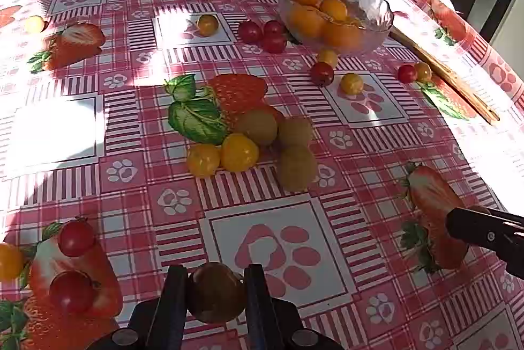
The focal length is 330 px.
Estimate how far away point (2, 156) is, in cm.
20.1
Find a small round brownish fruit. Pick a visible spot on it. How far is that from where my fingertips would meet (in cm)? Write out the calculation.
Where the fingertips would meet: at (215, 275), depth: about 13.1 cm
Small round brownish fruit: at (216, 292), depth: about 10.8 cm
Forward = object depth - fingertip depth = 10.8 - 13.1 = -2.3 cm
Right of the fingertips: about 0.0 cm
Down from the fingertips: about 0.0 cm
Distance = sqrt(forward^2 + right^2 + down^2) = sqrt((-2.3)^2 + 0.0^2 + 0.0^2) = 2.3 cm
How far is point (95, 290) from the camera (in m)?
0.158
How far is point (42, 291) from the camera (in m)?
0.154
